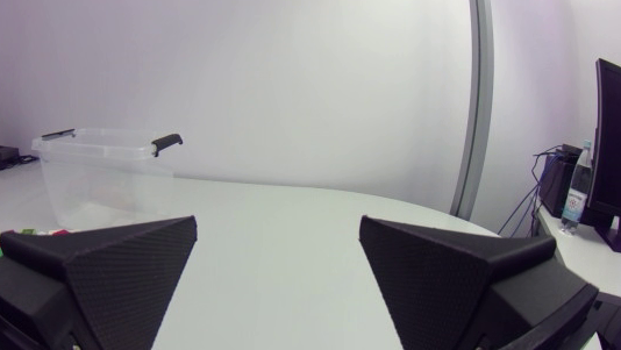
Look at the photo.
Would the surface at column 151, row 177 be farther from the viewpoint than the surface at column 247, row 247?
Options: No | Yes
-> No
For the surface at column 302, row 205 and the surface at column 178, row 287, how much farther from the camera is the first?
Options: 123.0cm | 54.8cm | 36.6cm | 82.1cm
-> 36.6cm
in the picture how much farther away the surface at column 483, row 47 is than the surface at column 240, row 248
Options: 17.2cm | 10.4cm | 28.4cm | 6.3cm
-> 10.4cm
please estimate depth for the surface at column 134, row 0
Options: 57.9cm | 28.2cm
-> 57.9cm
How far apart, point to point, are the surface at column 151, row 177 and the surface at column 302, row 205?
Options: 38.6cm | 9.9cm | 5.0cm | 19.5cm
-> 38.6cm
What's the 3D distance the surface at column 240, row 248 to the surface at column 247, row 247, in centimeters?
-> 1.3cm
